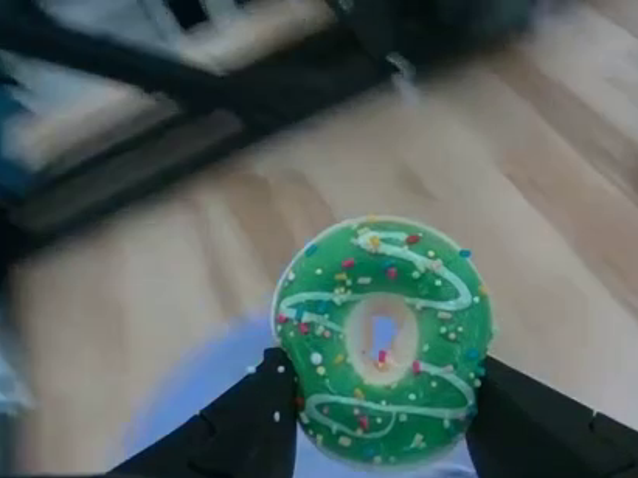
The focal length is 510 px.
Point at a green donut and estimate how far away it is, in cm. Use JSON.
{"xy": [382, 270], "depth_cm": 9.2}
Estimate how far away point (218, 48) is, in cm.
44.9
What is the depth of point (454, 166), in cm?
31.6
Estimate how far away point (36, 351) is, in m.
0.32
